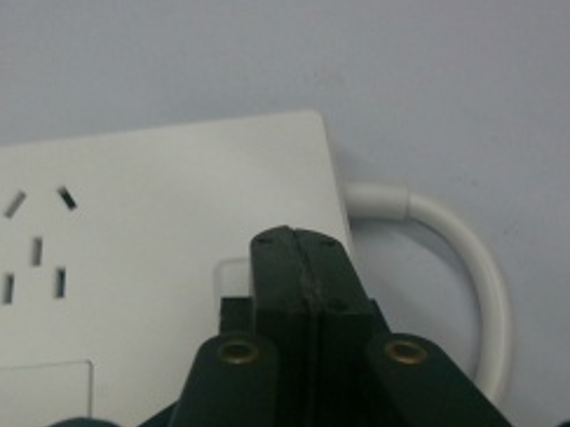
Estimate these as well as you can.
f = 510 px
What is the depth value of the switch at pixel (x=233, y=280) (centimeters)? Its depth is about 11.6 cm.
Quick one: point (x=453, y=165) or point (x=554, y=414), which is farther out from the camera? Point (x=453, y=165) is deeper.
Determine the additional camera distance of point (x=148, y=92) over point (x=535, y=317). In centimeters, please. Around 3.8 cm deeper.
